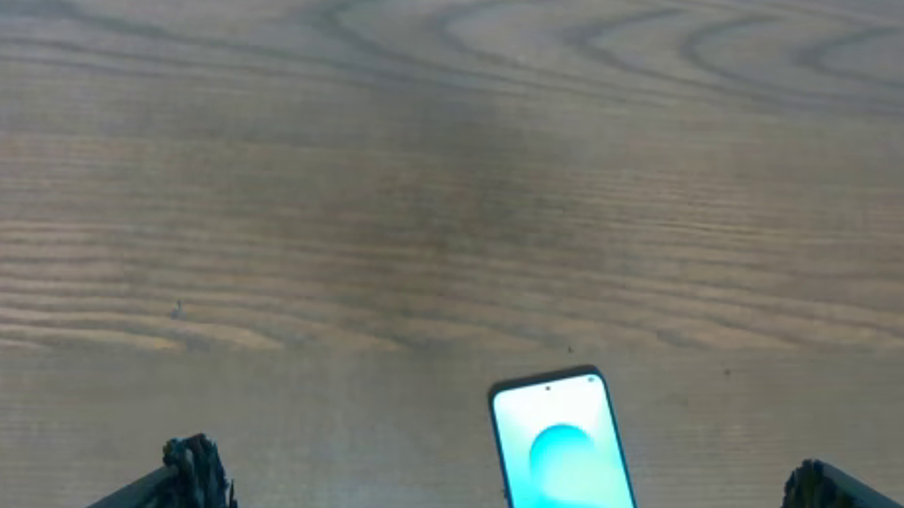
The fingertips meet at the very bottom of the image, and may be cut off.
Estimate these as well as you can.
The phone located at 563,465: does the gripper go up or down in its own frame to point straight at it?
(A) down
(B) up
A

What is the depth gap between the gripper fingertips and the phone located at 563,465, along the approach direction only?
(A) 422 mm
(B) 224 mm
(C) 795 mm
B

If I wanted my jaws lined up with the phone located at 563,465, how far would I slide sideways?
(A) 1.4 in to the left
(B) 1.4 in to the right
B

